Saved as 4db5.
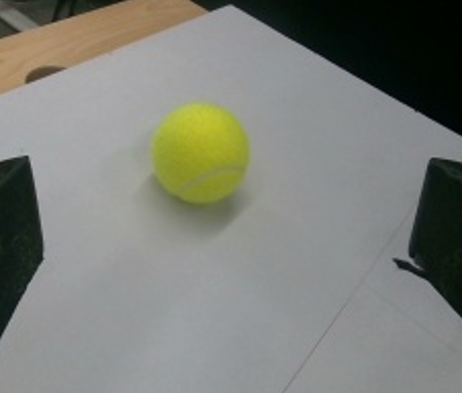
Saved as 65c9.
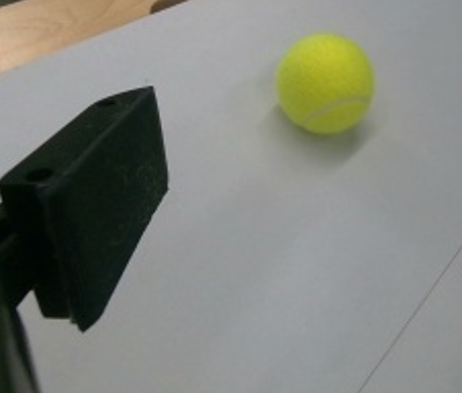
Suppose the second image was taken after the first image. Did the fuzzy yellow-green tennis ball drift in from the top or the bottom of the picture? The bottom
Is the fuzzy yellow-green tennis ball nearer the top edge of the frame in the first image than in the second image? No
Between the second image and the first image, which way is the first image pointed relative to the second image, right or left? Right
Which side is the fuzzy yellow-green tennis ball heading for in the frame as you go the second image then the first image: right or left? Left
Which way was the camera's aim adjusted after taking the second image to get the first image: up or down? Up
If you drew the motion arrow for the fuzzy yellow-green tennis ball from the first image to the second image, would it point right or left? Right
